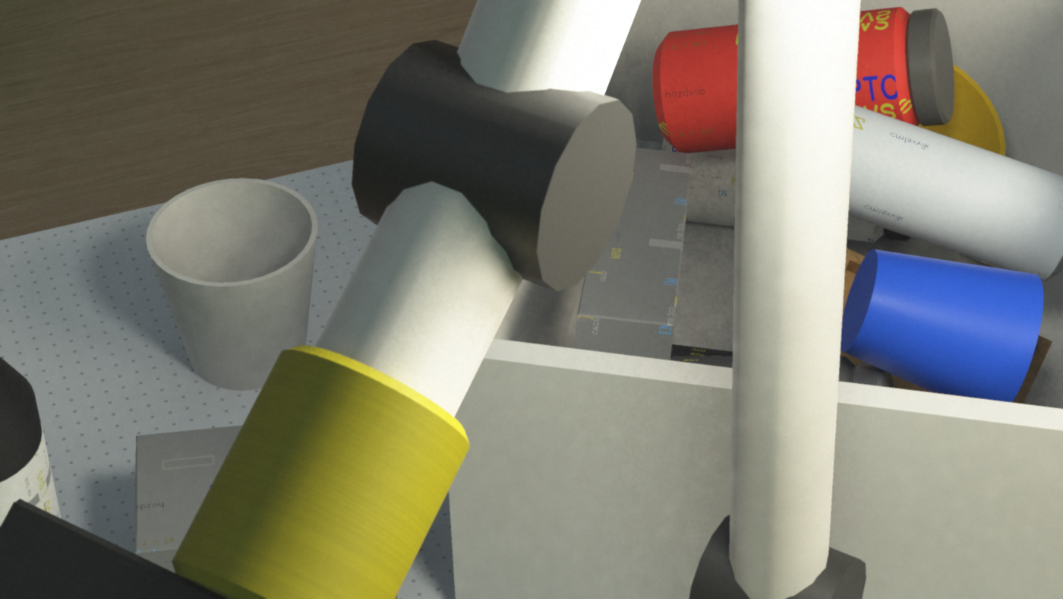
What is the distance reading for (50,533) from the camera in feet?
2.051

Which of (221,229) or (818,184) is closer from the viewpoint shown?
(818,184)

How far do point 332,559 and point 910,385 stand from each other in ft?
2.183

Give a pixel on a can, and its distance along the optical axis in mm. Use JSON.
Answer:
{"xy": [956, 195], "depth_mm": 1199}

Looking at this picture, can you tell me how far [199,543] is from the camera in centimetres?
61.7

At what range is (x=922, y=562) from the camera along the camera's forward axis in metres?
1.096

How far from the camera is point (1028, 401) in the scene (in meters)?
1.285

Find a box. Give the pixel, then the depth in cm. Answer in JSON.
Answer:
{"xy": [639, 264], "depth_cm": 116.6}

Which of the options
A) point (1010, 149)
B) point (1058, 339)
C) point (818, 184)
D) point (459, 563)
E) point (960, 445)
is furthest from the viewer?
point (1010, 149)

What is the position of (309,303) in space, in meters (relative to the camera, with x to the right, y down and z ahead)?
(-0.119, 0.002, 1.305)

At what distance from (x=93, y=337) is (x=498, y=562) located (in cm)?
31.2

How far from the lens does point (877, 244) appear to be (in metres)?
1.386

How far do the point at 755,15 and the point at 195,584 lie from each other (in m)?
0.305

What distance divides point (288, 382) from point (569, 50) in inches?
4.52

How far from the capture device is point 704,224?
1.403 m

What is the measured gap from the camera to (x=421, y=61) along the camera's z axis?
0.655 meters

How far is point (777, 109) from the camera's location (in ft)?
2.748

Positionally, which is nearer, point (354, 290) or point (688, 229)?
point (354, 290)

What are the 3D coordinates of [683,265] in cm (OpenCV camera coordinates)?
(8.6, -1.9, 137.5)
